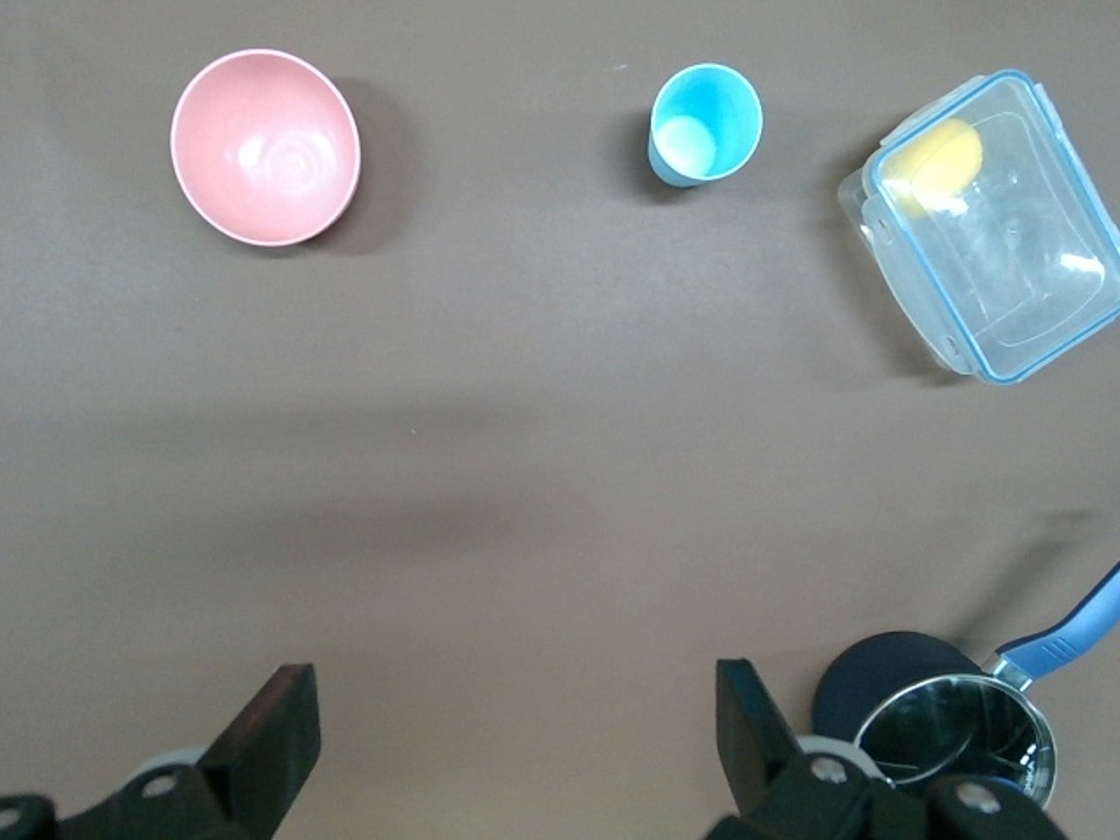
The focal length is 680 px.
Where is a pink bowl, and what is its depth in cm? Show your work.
Location: (265, 147)
Opposite edges: (266, 49), (266, 245)
Apparent size = 245 - 49 = 196 px
Real size ~ 13.7 cm
Distance from the camera = focal length * real size / apparent size = 680 * 13.7 / 196 = 47.5 cm
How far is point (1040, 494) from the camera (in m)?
0.59
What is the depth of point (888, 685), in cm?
54.0
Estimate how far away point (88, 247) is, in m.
0.54
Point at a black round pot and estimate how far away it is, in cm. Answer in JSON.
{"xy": [910, 692], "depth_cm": 52.8}
